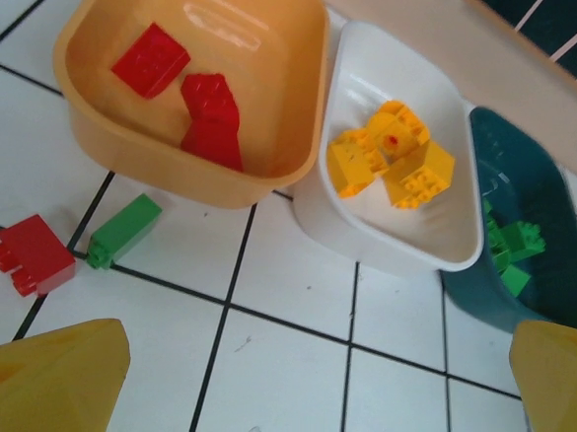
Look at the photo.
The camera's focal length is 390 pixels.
To slide the white tray located at (378, 69) toward the centre of the photo, which side of it should I push, left or right?
=> Right.
Making a collage where they overlap and the real depth order is kept, which of the yellow brick located at (351, 176) or the green brick located at (128, 227) goes behind?
=> The yellow brick.
If you sort the green brick located at (128, 227) and the yellow brick located at (351, 176) by negative x ascending, which is at index 0, the yellow brick located at (351, 176) or the green brick located at (128, 227)?
=> The yellow brick.
To crop the green brick located at (128, 227) out of this picture while leaving the yellow brick located at (351, 176) in, which edge, right or left, should the crop come from?
=> Left.
